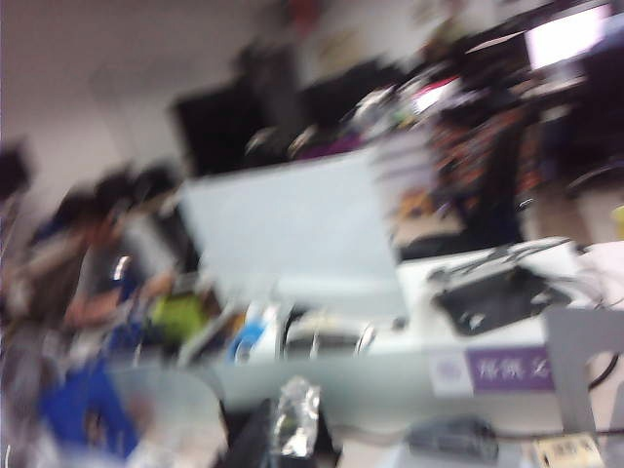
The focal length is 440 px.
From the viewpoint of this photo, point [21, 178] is 347cm away.
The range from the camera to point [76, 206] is 200cm.
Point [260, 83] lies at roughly 463cm from the camera.
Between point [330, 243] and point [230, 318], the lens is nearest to point [330, 243].
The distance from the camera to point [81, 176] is 441cm.
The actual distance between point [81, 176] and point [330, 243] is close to 428cm.
